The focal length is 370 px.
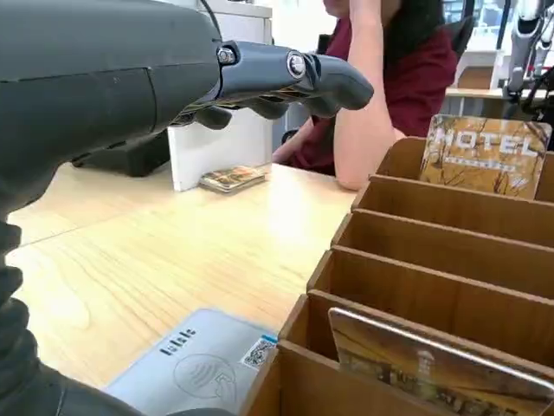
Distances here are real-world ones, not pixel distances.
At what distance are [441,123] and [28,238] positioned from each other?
1.430ft

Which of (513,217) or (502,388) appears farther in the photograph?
(513,217)

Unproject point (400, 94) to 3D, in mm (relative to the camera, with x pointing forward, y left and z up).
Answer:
(656, -219, 202)

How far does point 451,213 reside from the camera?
18.5 cm

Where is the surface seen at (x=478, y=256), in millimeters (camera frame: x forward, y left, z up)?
(159, -87, -21)

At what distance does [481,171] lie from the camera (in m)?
0.189

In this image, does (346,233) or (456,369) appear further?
(346,233)

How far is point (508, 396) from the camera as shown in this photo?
0.092 meters

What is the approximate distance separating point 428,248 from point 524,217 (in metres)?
0.045

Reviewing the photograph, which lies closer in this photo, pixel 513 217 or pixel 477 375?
pixel 477 375

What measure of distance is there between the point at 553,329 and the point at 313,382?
0.289ft

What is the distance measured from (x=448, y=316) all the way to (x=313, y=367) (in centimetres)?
6.0

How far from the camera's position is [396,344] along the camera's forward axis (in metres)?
0.104

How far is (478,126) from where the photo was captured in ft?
0.624

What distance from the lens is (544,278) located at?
0.484 ft

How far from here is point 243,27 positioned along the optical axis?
22.05 inches

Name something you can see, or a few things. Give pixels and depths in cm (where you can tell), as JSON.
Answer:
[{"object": "flat grey-white card sensor", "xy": [195, 368]}, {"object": "rack", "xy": [460, 261], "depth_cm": 16.4}]

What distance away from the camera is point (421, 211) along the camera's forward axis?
193 mm
